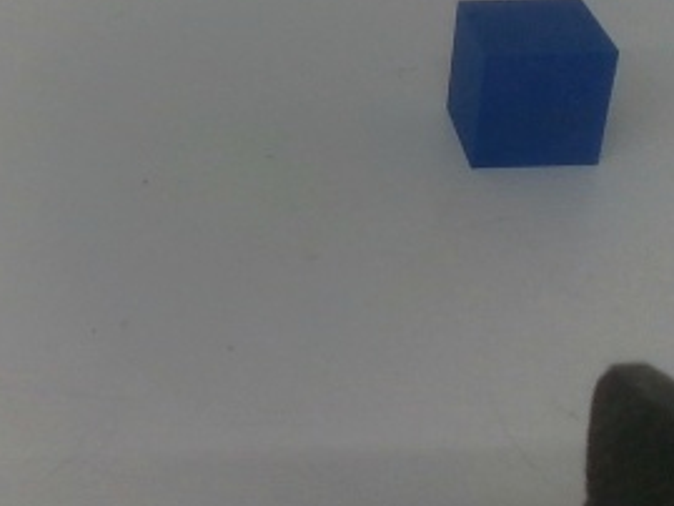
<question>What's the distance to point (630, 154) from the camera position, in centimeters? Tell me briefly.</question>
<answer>Measured from the camera, point (630, 154) is 48.1 cm away.</answer>
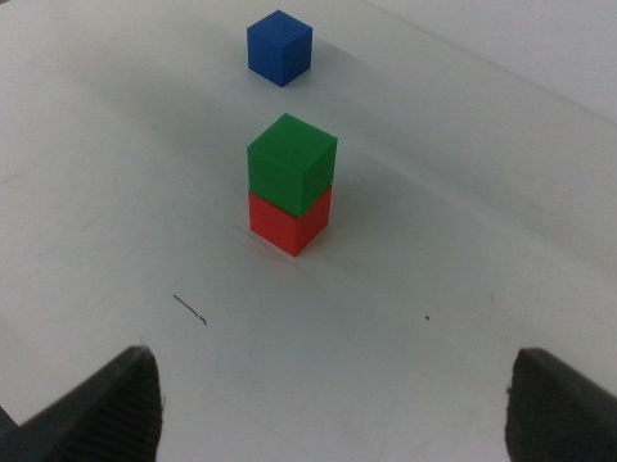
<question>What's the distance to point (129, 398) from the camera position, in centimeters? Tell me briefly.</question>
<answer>Measured from the camera, point (129, 398) is 9.7 cm away.</answer>
